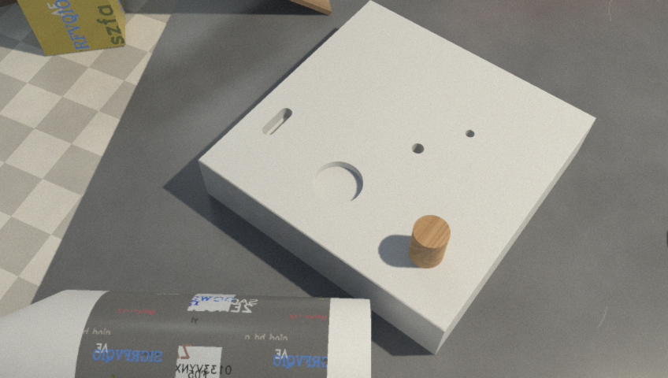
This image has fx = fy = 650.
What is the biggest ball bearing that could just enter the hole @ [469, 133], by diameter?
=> Approx. 4 mm
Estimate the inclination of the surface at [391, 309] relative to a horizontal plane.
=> Approx. 90°
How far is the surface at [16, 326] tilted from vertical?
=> Approx. 60°
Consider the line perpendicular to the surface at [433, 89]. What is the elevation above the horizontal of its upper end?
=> Approx. 90°
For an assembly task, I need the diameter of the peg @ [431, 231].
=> Approx. 15 mm
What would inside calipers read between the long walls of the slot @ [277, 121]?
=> Approx. 6 mm
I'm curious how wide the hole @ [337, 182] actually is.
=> Approx. 23 mm
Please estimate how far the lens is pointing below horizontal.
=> Approx. 58°
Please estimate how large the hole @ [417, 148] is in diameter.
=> Approx. 6 mm
